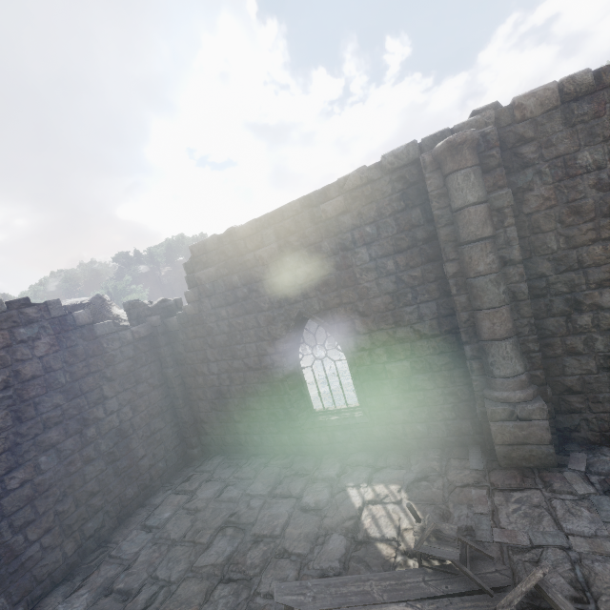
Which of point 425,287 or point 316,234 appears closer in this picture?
point 425,287

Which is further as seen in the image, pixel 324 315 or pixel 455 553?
pixel 324 315

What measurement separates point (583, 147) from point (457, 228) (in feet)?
7.76

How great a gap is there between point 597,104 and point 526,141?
1.05 m

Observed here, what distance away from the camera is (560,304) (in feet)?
19.5

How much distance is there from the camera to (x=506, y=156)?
5.73 meters

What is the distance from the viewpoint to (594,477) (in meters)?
5.52

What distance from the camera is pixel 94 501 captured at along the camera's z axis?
7.77 metres

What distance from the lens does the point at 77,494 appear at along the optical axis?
7492mm

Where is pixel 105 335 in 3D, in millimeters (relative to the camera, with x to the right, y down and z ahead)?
(-5790, 898, 8844)

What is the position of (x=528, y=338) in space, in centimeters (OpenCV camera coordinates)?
(438, 66, 598)

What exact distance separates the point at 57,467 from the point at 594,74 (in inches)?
525

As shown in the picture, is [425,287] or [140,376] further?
[140,376]

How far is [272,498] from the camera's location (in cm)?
761

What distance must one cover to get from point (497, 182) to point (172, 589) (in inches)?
389

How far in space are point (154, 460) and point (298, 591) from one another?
6883mm

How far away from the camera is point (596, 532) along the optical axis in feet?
15.2

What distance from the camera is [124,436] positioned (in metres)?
8.72

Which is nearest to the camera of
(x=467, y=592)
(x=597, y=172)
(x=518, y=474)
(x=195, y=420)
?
(x=467, y=592)

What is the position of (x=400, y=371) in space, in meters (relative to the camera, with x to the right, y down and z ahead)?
(2.32, 1.61, 7.39)

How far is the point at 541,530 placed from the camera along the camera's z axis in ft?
16.0

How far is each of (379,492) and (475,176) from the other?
6.72 meters

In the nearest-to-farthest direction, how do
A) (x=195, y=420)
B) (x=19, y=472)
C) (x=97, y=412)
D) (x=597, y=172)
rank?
(x=597, y=172) → (x=19, y=472) → (x=97, y=412) → (x=195, y=420)
